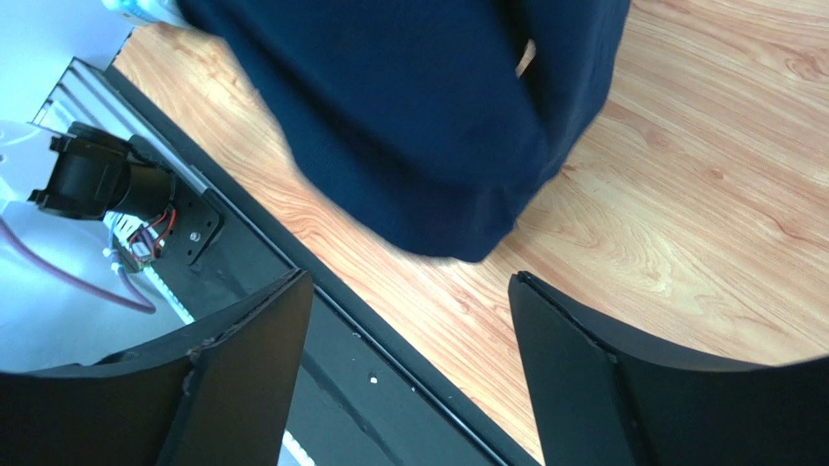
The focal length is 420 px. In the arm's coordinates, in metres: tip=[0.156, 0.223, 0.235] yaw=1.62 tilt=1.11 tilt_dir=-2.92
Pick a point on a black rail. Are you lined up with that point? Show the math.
Black rail: at (320, 321)
Where the gripper would land if it went straight down: (495, 301)
Offset right in the picture ≈ -0.169 m
Offset up in the picture ≈ -0.017 m
Picture right, in the arm's axes = (cos(yaw), sin(yaw)) = (cos(1.62), sin(1.62)) = (-0.049, 0.999)
Picture up, in the arm's axes = (-sin(yaw), cos(yaw)) = (-0.999, -0.049)
Move = offset right × picture right + offset up × picture up = -0.169 × (-0.049, 0.999) + (-0.017) × (-0.999, -0.049) = (0.025, -0.168) m
Goal = tip + move = (0.156, 0.223) + (0.025, -0.168) = (0.181, 0.055) m
Distance to move = √(0.025² + (-0.168)²) = 0.170 m
Lined up (within 0.02 m)? 0.170 ≥ 0.02, so no
